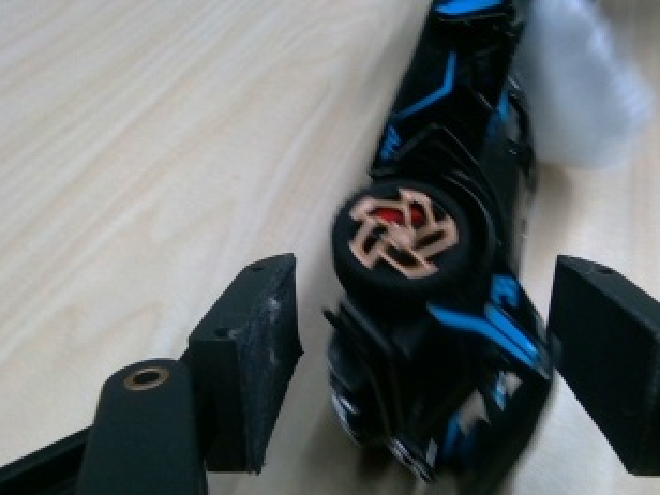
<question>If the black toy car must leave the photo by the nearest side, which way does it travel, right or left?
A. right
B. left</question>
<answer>A. right</answer>
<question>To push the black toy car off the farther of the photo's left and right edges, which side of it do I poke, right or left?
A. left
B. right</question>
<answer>B. right</answer>
